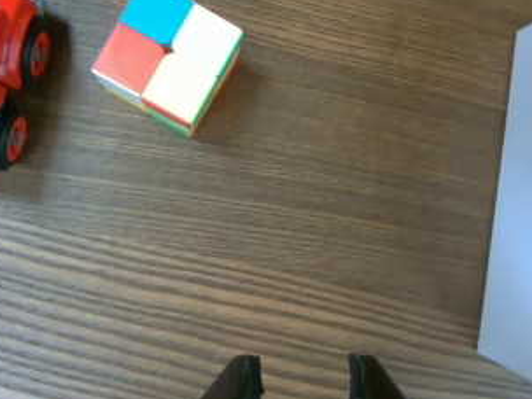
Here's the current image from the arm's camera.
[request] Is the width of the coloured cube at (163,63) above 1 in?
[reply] yes
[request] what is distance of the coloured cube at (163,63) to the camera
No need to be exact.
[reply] 10 in
